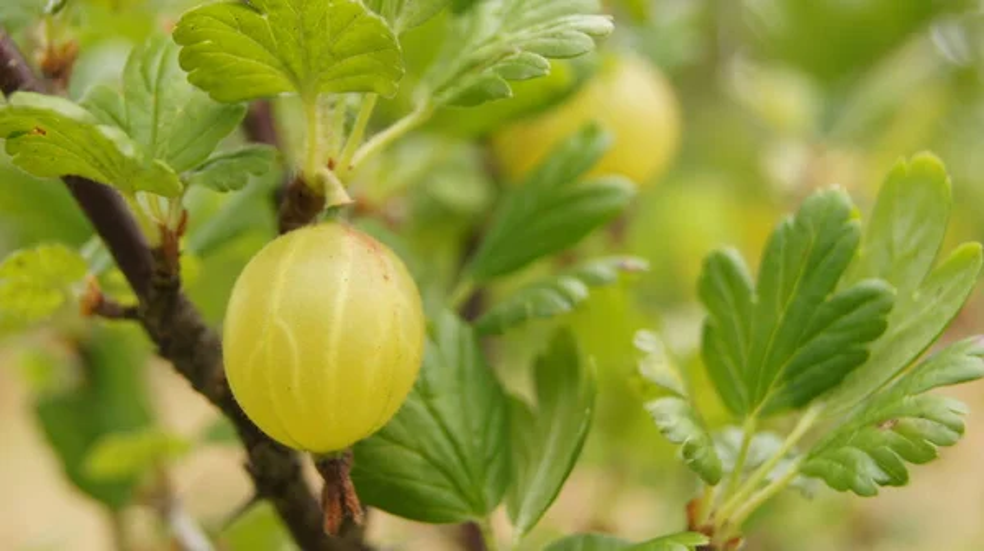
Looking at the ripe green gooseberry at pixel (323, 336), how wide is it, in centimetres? Roughly 1.7 centimetres.
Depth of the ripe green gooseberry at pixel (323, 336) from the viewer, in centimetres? Roughly 14.6 centimetres.
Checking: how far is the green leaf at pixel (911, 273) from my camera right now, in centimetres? Roughly 16.6 centimetres.
